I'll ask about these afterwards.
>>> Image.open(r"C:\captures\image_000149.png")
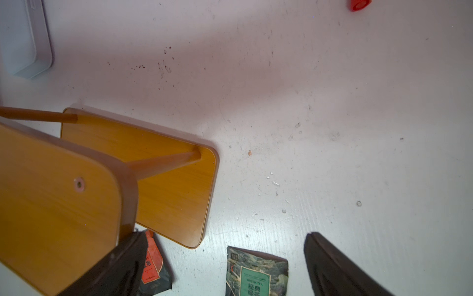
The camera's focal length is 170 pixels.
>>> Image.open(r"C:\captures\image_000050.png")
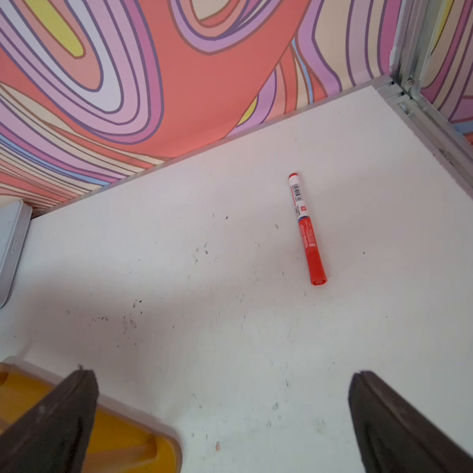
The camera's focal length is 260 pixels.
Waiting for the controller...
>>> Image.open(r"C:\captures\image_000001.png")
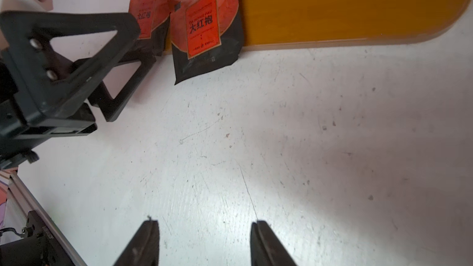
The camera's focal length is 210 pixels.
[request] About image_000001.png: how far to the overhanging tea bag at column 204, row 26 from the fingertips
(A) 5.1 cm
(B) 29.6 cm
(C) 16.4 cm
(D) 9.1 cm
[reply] C
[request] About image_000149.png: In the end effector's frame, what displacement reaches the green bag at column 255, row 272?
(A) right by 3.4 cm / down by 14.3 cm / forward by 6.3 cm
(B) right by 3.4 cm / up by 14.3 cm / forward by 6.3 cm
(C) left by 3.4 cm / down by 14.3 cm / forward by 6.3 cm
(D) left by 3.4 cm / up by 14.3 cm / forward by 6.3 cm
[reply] A
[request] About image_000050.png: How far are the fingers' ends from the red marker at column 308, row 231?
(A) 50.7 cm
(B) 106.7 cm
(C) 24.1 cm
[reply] C
